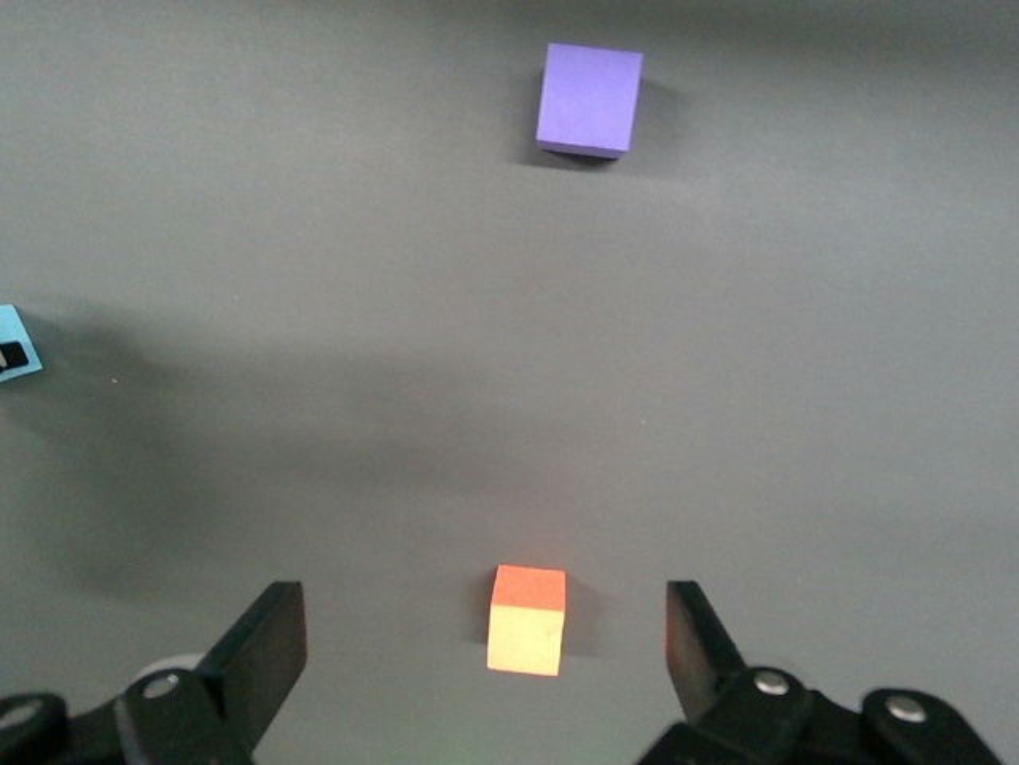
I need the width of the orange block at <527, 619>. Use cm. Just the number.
6.1
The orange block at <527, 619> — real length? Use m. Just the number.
0.086
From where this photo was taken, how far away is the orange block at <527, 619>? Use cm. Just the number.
50.1
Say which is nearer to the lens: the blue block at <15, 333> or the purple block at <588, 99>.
purple block
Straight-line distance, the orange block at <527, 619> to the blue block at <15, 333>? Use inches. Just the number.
19.8
